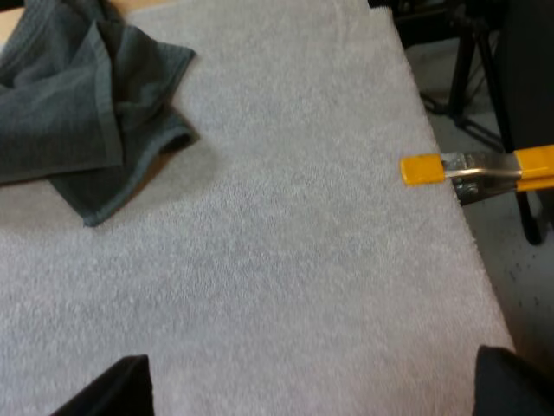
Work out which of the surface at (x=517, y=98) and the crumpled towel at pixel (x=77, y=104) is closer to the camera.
The crumpled towel at pixel (x=77, y=104).
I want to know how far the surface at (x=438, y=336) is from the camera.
Roughly 374 millimetres.
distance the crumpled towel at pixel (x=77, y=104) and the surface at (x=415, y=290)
Roughly 300 millimetres.
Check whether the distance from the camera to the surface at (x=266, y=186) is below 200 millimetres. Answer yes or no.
No.
